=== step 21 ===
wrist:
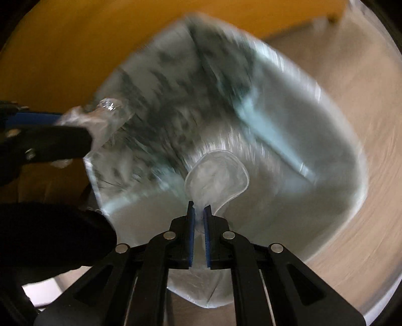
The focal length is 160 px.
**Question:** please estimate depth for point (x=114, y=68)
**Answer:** About 5.5 inches

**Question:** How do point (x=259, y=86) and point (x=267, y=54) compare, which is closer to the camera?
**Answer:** Point (x=267, y=54)

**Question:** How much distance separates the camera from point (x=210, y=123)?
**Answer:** About 11.0 inches

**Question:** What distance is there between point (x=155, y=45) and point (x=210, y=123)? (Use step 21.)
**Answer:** About 6.7 inches

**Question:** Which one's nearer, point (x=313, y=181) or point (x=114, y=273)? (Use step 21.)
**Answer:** Point (x=114, y=273)

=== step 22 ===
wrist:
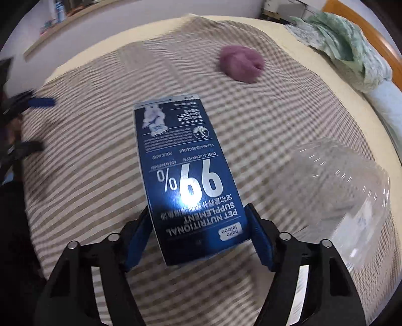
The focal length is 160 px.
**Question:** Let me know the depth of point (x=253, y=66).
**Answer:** About 7.8 inches

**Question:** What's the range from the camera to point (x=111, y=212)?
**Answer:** About 5.7 inches

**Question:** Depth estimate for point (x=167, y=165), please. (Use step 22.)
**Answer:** About 3.9 inches

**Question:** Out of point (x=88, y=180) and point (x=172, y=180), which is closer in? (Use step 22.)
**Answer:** Point (x=172, y=180)

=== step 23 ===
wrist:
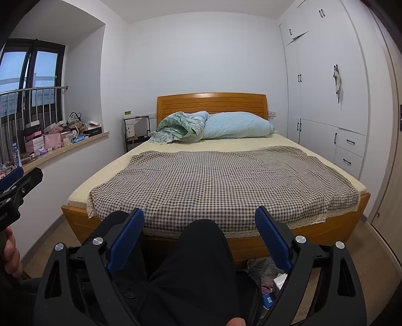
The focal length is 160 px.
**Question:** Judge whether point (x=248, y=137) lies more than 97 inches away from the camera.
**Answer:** No

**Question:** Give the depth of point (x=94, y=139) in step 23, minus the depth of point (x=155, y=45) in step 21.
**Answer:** 55.5 inches

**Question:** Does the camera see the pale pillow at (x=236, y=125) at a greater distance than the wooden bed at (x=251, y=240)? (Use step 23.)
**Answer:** Yes

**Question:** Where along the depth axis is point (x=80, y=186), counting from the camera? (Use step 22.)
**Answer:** About 6.0 inches

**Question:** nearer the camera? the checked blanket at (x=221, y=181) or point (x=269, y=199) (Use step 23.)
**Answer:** Point (x=269, y=199)

